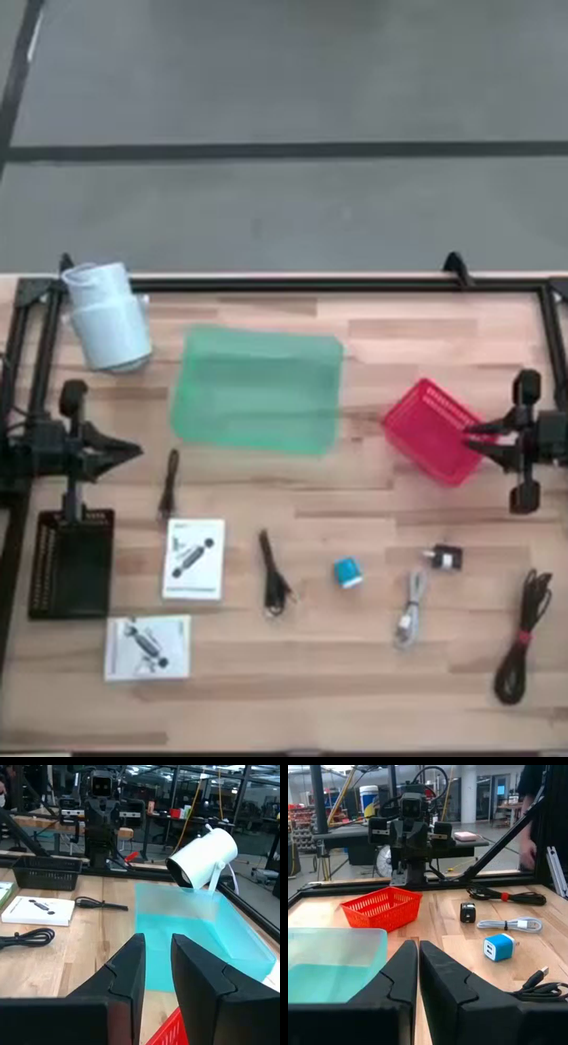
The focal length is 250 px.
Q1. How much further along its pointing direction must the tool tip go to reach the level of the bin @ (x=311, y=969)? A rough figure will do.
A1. 264 mm

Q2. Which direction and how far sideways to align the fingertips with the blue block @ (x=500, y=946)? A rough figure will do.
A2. 156 mm to the right

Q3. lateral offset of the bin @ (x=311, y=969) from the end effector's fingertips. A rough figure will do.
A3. 150 mm to the left

